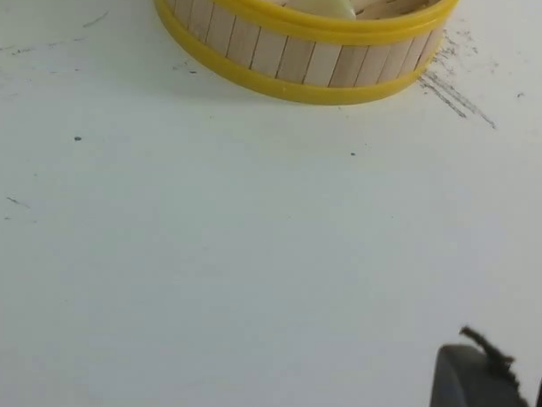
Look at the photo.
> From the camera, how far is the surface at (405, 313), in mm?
Approximately 452 mm.
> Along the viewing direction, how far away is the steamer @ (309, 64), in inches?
It's roughly 20.7 in from the lens.
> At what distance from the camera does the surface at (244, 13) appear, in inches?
I'd say 20.1 in.
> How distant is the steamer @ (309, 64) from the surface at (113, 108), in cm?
About 13.1 cm, straight-line.
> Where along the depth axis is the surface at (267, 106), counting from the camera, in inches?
It's roughly 21.2 in from the lens.
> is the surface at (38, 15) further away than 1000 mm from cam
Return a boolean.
False
